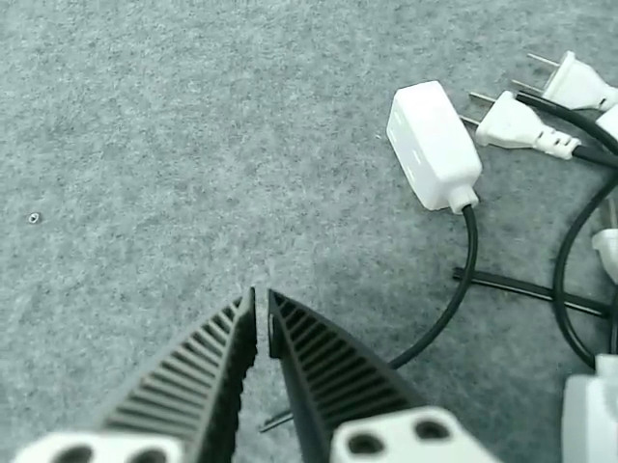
> Tell me the distance between the camera and point (311, 383). Measure in m.
Roughly 0.086 metres.
> Please give distance of the outlet block at (434, 145) from point (309, 120). Measure in m.
Estimated: 0.058 metres.
> Compute the depth of the outlet block at (434, 145) in camera coordinates. Measure in m.
Its depth is about 0.157 metres.
